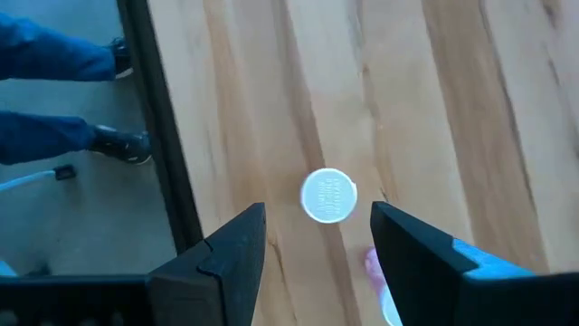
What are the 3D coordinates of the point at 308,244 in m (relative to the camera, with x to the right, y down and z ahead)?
(0.009, 0.056, 0.205)

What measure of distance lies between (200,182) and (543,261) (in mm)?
242

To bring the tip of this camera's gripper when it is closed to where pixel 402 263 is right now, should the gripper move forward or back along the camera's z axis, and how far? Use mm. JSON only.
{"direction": "back", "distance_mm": 27}

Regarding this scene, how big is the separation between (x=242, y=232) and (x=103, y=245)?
1.256 meters

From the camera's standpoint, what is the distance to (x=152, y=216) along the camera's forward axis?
106.9 cm

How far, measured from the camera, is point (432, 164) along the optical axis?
20.0 centimetres

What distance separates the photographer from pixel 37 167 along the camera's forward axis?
1084 mm

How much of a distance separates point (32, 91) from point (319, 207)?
1.358 m

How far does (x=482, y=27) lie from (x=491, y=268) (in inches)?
7.71

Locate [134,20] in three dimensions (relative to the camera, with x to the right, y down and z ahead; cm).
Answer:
(-11.3, -10.0, 20.3)

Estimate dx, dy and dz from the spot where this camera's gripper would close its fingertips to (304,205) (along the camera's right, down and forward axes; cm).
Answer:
(-0.6, 0.2, 3.2)

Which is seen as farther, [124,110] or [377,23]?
[124,110]

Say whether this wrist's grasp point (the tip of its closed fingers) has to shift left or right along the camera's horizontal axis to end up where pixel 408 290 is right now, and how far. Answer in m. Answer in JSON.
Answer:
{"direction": "right", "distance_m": 0.020}

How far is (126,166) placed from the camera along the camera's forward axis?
1.066 metres

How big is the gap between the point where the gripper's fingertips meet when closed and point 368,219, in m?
0.104

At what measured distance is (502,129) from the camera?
19.7 cm

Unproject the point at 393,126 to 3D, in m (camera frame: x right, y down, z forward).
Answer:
(0.067, -0.025, 0.200)

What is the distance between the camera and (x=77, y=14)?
0.969 meters

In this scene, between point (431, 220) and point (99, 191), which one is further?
point (99, 191)

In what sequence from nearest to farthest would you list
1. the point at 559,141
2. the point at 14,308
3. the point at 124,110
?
the point at 14,308, the point at 559,141, the point at 124,110

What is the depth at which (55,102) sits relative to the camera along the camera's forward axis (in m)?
1.051

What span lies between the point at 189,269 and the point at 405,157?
17.3 centimetres

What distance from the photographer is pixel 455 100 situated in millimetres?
198

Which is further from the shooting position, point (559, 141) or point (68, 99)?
point (68, 99)

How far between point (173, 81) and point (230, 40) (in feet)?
0.161

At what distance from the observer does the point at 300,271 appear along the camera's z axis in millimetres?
205

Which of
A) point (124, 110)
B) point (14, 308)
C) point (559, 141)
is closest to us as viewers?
point (14, 308)
